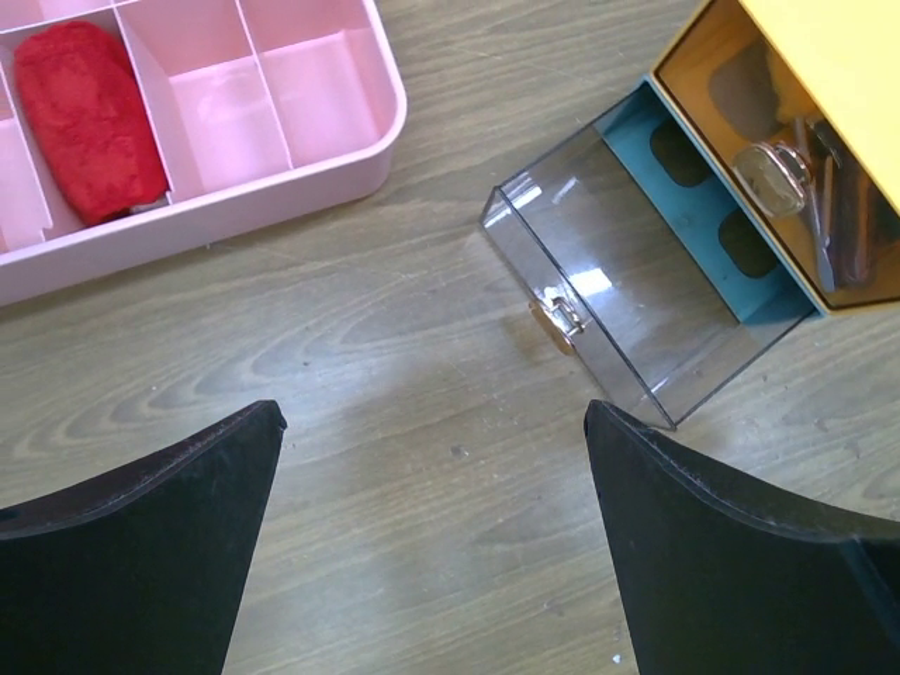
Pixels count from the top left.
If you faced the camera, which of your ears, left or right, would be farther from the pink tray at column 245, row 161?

Left

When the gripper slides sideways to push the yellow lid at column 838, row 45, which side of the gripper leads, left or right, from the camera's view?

Right

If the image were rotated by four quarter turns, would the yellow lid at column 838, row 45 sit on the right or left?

Right

